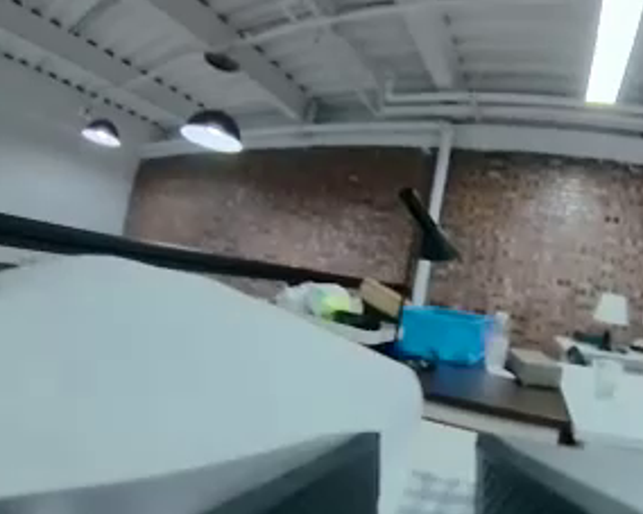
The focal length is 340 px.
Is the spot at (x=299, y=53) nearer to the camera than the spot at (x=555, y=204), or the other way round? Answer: the spot at (x=555, y=204)
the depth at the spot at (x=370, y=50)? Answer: 9.2ft
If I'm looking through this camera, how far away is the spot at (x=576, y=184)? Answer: 7.6ft
